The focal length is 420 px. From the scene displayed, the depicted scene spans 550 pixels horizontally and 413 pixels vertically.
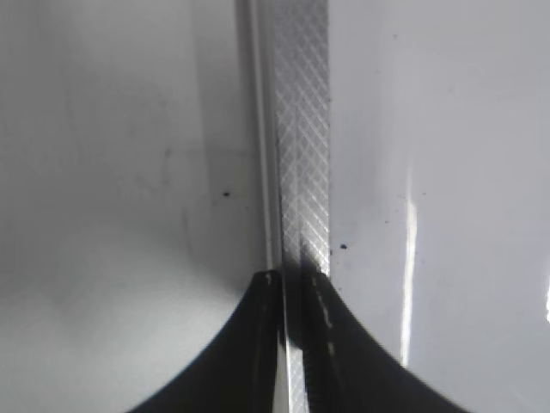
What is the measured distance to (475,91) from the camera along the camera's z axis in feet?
0.420

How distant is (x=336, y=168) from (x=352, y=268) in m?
0.033

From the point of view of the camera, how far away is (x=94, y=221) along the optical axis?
0.360 feet

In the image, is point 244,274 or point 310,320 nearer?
point 310,320

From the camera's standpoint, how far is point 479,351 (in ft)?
0.522

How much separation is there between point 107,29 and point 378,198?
0.280 ft

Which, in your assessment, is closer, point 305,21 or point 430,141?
point 305,21

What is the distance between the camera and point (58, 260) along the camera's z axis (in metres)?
0.110

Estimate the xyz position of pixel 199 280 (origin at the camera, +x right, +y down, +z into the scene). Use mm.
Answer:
(-22, 25, 122)

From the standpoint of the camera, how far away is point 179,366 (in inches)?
5.02

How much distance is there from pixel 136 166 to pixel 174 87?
22mm

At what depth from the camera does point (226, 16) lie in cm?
10.3

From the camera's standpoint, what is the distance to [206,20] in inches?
4.00

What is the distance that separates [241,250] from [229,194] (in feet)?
0.057

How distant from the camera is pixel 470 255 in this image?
144 millimetres

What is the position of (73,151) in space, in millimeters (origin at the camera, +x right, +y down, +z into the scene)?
(-48, -10, 101)

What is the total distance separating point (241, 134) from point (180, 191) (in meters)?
0.022

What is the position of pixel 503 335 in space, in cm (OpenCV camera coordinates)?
(8.6, 5.4, 16.0)

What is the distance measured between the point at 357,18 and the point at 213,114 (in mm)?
45

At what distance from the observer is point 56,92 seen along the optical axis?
97mm

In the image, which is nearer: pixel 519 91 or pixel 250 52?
pixel 250 52
